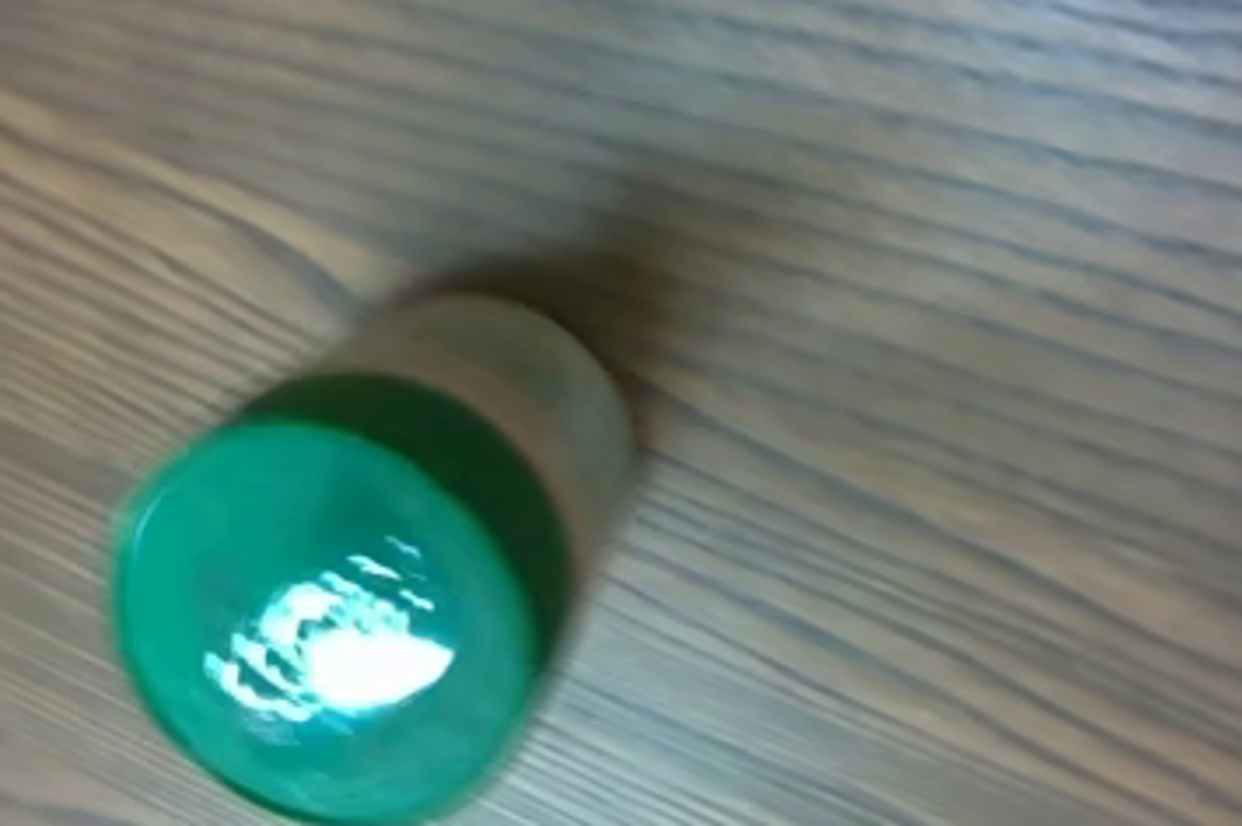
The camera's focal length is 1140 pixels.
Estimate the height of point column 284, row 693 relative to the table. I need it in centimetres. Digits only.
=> 9.0
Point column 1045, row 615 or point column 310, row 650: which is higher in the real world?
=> point column 310, row 650
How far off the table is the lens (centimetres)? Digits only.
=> 21.3
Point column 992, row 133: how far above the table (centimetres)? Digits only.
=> 0.0
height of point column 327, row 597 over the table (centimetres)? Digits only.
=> 8.9
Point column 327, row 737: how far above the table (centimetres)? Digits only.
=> 9.0
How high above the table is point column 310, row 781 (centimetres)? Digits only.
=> 8.9
